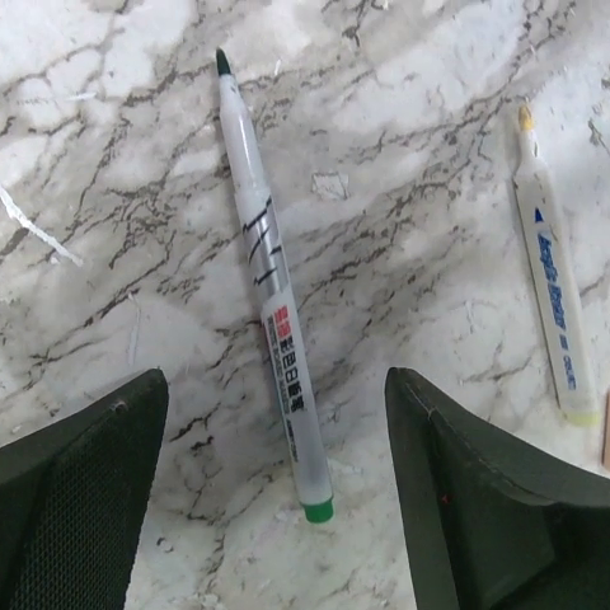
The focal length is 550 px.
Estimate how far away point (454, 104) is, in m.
0.169
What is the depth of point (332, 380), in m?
0.170
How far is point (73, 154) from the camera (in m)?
0.137
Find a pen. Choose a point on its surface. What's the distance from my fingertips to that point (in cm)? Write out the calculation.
Where the fingertips would meet: pixel (275, 380), depth: about 14.9 cm
Pen: pixel (239, 136), depth: about 14.7 cm
Forward = object depth - fingertip depth = 14.7 - 14.9 = -0.2 cm
Right of the fingertips: about -1.0 cm
Down from the fingertips: about -6.5 cm
Total distance = sqrt(forward^2 + right^2 + down^2) = sqrt((-0.2)^2 + (-1.0)^2 + (-6.5)^2) = 6.6 cm
